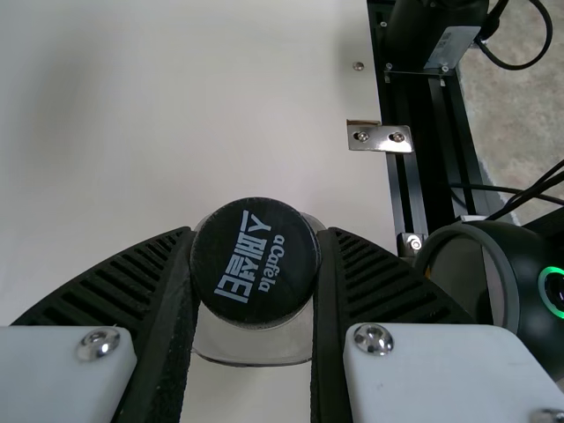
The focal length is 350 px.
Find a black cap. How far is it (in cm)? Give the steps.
Pixel: (256, 257)
Opposite edges: (237, 324), (270, 199)
Size in pixels = √((270 - 237)² + (324 - 199)²) = 129 px
Real size ≈ 4.0 cm
Distance from the camera = focal length × real size / size in pixels = 350 × 4.0 / 129 = 10.9 cm
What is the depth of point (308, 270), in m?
0.105
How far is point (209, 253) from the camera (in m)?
0.106
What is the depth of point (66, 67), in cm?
37.6
